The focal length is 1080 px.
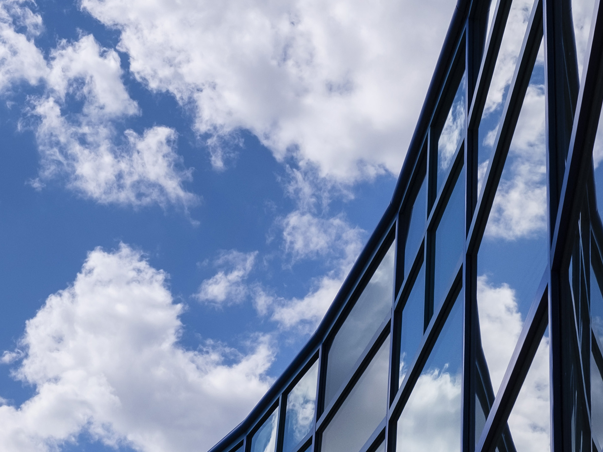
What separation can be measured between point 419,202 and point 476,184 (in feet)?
11.6

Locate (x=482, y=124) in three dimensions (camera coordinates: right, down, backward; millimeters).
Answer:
(1723, -971, -10400)

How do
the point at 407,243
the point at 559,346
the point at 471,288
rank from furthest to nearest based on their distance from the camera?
the point at 407,243 > the point at 471,288 > the point at 559,346

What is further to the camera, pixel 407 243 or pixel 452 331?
pixel 407 243

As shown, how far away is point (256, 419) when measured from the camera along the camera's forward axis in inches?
714

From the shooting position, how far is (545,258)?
756 centimetres

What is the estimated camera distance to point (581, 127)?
6.58 metres

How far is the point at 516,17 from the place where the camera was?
9.50 m

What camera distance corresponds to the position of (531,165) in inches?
324

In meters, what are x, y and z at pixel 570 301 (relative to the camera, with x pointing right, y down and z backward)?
(1.69, 0.48, -6.87)

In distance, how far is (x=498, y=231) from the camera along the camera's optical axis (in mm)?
9031

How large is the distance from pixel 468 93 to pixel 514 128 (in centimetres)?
258

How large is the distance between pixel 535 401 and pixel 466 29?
18.6ft

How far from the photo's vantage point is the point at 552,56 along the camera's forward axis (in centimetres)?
783

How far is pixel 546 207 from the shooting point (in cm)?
765

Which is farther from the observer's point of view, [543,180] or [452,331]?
[452,331]

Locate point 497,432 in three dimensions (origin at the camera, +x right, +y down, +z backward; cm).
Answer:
(149, 158, -828)

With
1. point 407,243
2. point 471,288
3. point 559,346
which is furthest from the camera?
point 407,243

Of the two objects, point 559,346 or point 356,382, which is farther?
point 356,382

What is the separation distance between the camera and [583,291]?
6492mm

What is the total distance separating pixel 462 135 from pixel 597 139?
4.93 m

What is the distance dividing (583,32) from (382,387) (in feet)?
24.5

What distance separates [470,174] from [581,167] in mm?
3871
